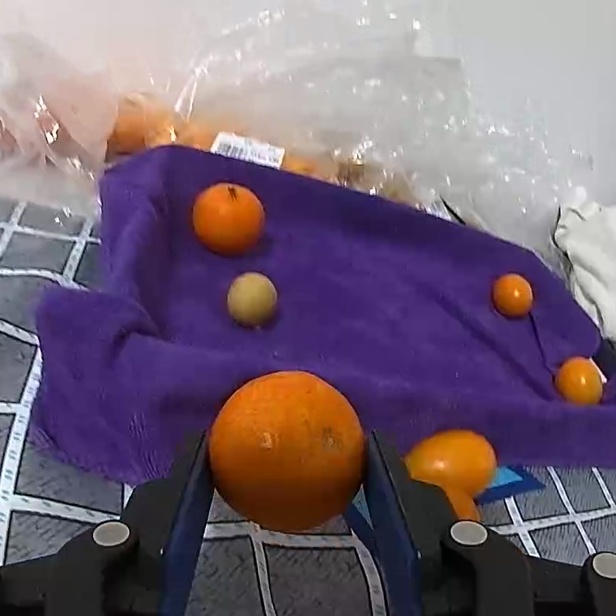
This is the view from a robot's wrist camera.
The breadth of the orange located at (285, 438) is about 3.8 centimetres.
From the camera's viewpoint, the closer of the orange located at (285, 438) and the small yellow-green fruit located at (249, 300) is the orange.
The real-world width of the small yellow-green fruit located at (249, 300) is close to 2.4 centimetres.
